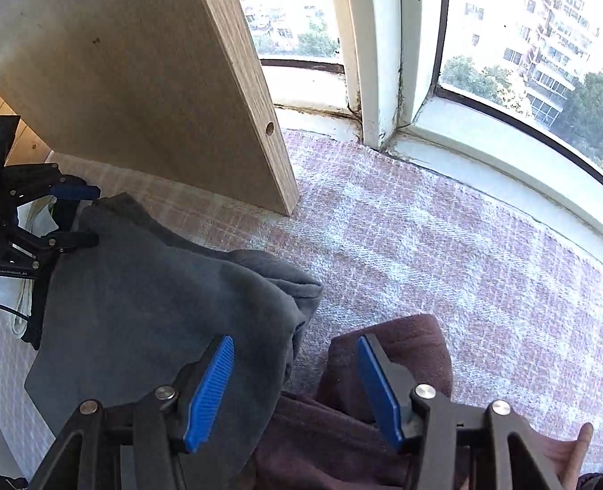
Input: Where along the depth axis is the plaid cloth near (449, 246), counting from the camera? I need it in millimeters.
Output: Roughly 206 millimeters.
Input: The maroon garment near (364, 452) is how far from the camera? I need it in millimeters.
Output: Approximately 123 millimeters.
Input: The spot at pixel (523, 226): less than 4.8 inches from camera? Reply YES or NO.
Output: NO
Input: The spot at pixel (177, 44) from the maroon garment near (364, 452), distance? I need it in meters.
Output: Roughly 0.232 meters in a straight line.
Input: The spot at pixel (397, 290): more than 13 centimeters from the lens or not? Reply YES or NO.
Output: YES
